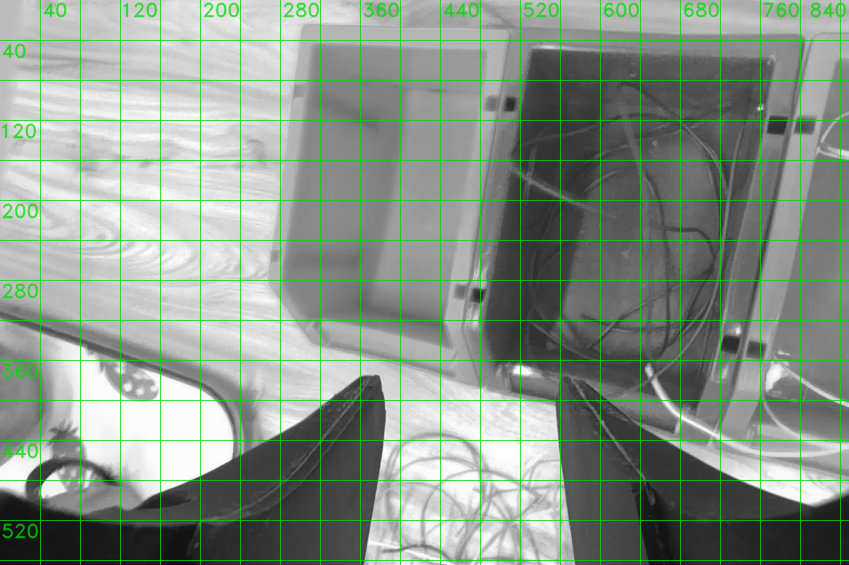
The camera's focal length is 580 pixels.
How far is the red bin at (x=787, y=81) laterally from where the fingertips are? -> right 4.9 inches
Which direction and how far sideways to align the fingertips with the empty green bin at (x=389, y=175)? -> left 2.1 inches
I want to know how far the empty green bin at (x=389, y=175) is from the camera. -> 14.7 inches
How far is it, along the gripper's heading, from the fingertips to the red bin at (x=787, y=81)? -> 5.2 inches
